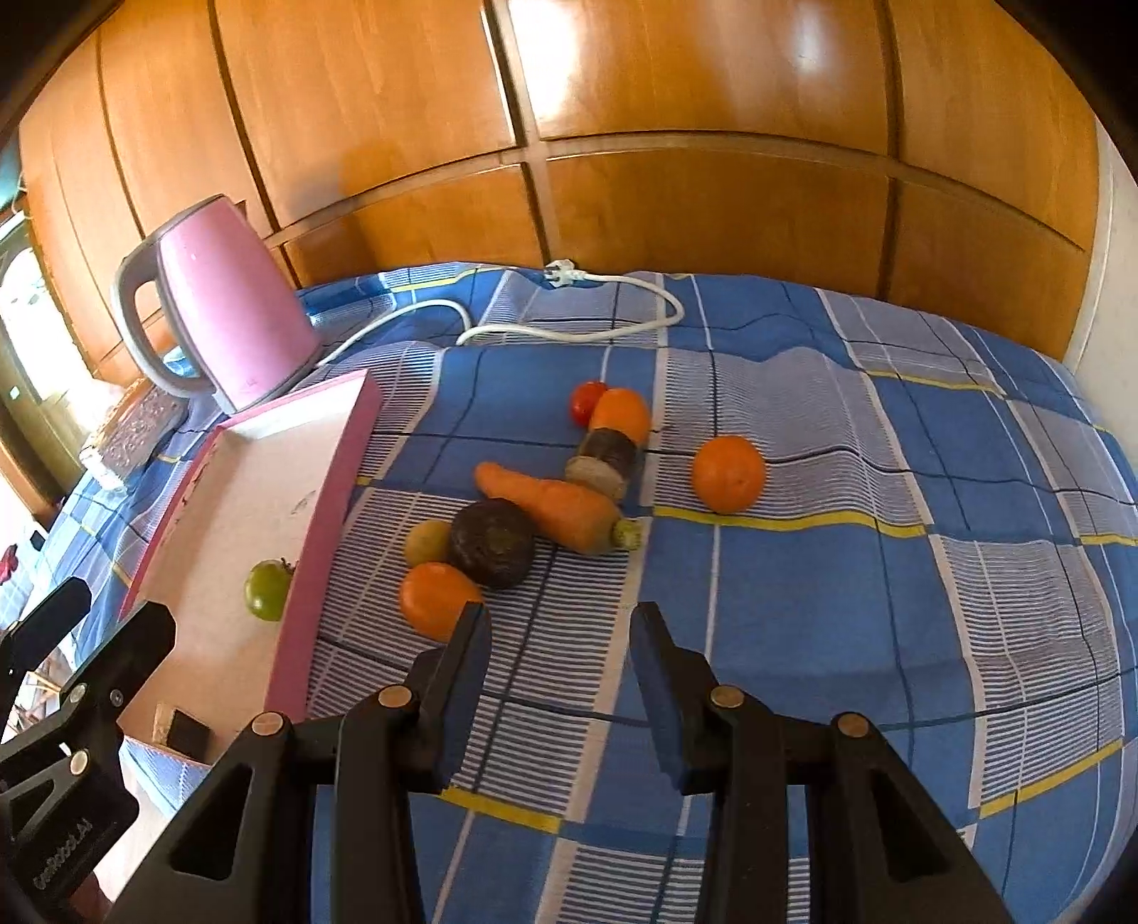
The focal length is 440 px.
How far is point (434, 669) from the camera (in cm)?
8.6
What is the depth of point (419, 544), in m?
0.203
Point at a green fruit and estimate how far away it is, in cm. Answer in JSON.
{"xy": [267, 585], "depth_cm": 18.3}
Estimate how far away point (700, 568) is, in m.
0.192
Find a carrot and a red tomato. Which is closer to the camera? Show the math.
Carrot: at (578, 517), depth ≈ 19.6 cm
Red tomato: at (587, 396), depth ≈ 26.4 cm
Comparison: 19.6 < 26.4
Answer: carrot
